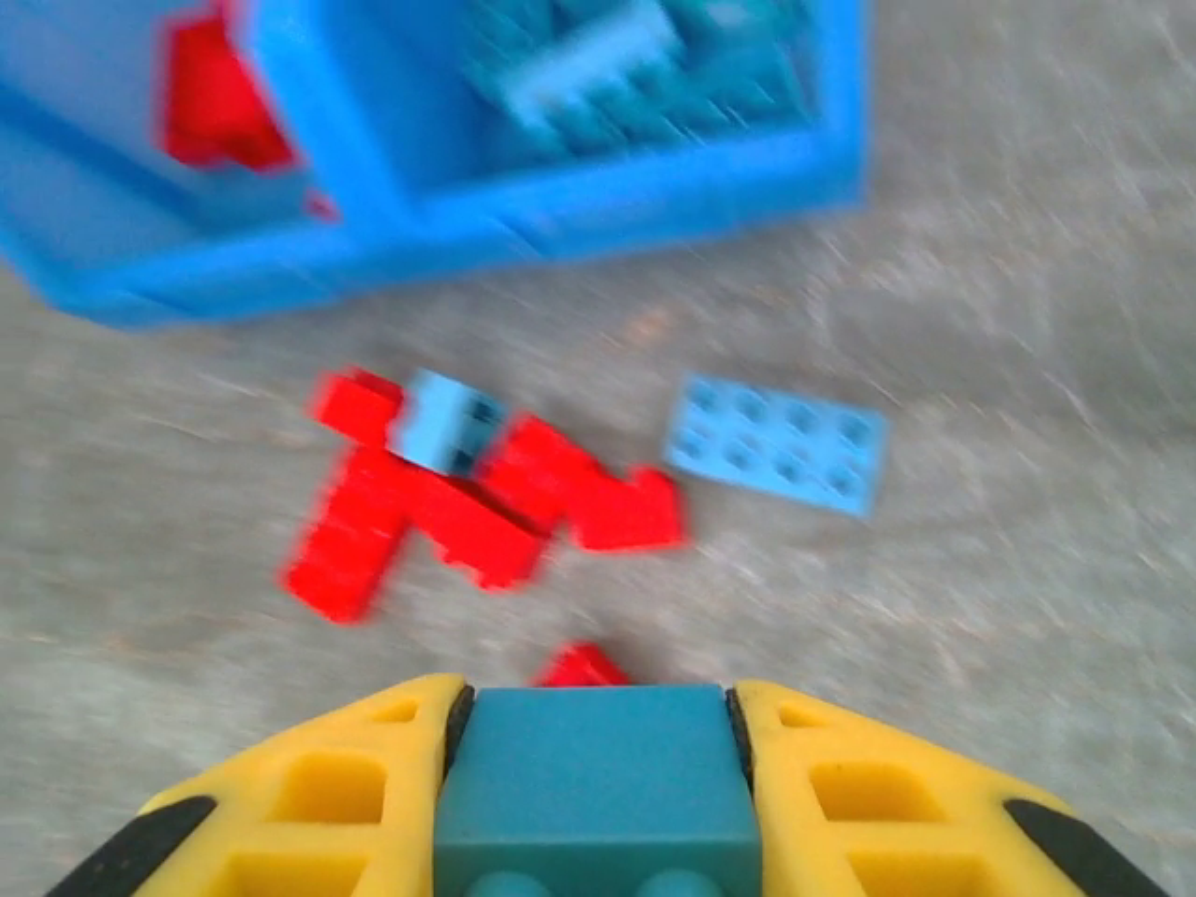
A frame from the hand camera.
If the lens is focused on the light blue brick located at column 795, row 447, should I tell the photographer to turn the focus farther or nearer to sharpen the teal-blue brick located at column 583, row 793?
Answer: Nearer.
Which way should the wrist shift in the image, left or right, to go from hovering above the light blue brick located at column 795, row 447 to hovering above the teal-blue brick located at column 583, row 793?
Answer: Left.
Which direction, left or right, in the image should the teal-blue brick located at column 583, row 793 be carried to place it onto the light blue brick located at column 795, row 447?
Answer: Right.
